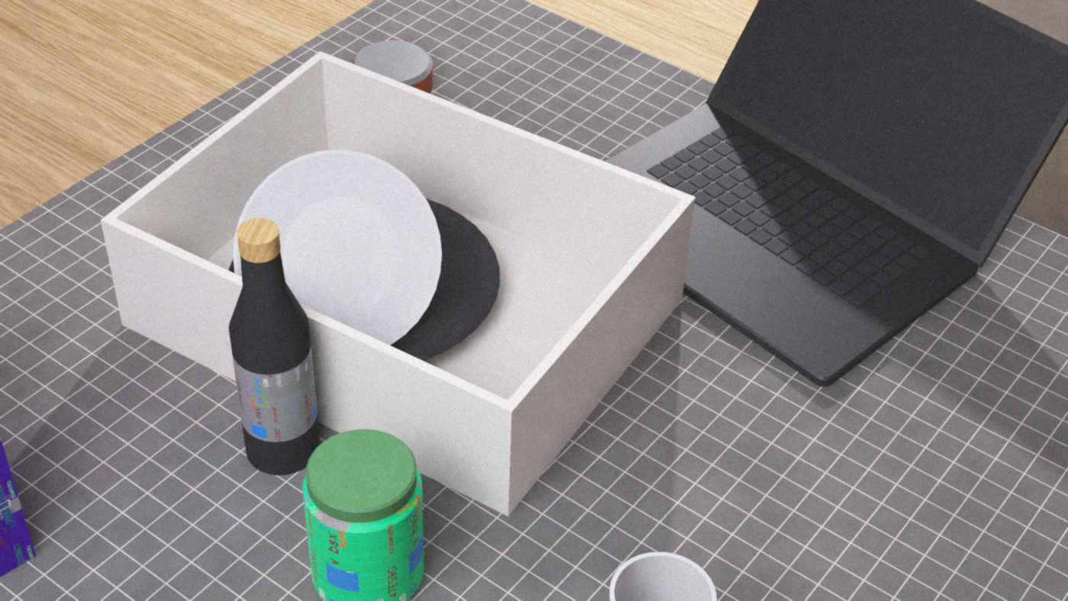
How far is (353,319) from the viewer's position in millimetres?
1331

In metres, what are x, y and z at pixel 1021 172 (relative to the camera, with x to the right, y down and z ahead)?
(0.448, -0.117, 1.423)

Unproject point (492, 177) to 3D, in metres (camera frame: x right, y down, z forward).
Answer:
(-0.039, -0.114, 1.439)

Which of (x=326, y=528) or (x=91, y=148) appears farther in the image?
(x=91, y=148)

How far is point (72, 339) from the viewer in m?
1.350

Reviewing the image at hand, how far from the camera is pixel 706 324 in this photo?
1.390 m

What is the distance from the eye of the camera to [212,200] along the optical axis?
4.592 ft

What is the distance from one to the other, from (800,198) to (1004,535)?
417mm

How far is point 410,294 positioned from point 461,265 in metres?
0.106

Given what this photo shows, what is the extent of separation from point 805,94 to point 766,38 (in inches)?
2.99

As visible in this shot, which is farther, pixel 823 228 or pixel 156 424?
pixel 823 228

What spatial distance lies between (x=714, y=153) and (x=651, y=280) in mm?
286

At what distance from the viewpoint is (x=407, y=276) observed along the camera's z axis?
1.327m

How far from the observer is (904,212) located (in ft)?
4.884

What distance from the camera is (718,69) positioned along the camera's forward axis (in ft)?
9.158

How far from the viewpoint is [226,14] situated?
287.2 centimetres

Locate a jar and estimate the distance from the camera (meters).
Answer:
[364, 518], 1.071 meters

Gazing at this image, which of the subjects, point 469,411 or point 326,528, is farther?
point 469,411

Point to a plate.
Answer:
(352, 239)
